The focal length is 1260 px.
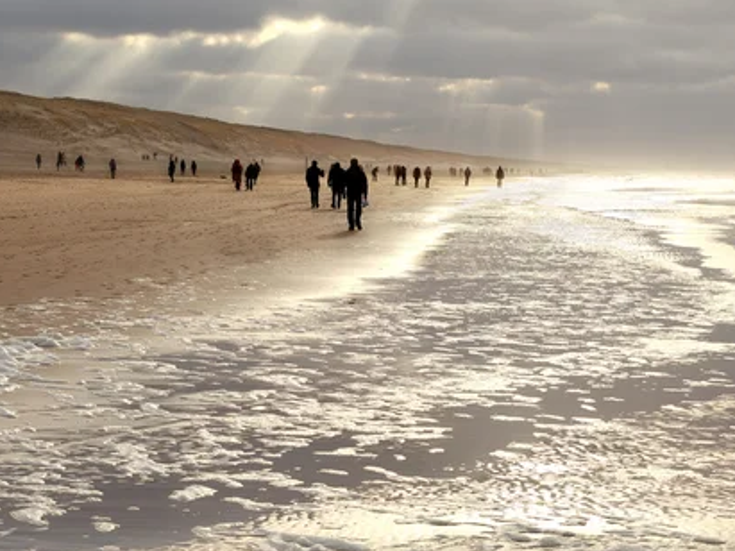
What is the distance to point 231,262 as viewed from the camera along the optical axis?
74.1 feet

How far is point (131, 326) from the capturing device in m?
13.9

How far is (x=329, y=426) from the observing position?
8.96 m

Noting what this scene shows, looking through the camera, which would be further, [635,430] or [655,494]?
[635,430]

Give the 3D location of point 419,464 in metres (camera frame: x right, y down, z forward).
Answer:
(0.32, 1.18, 7.85)

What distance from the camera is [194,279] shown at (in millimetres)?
19198

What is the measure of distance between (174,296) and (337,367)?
5971mm

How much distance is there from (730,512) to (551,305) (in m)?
9.95

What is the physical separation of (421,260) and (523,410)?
1470 cm

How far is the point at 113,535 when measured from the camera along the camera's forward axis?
625 centimetres

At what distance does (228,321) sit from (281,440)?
622cm

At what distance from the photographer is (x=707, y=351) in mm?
12653

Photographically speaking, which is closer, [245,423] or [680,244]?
[245,423]

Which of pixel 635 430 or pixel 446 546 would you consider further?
pixel 635 430

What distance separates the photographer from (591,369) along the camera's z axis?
452 inches

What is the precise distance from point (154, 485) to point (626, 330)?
26.7 ft

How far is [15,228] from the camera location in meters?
30.5

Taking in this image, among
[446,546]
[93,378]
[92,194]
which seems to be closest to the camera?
[446,546]

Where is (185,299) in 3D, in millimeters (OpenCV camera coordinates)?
(-2410, 319, 16604)

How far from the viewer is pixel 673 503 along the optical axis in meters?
6.94

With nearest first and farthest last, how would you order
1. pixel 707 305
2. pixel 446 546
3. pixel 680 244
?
pixel 446 546 < pixel 707 305 < pixel 680 244

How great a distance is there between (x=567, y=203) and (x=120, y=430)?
2286 inches

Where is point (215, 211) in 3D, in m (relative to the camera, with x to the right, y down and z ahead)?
(-5.08, -2.12, 42.07)
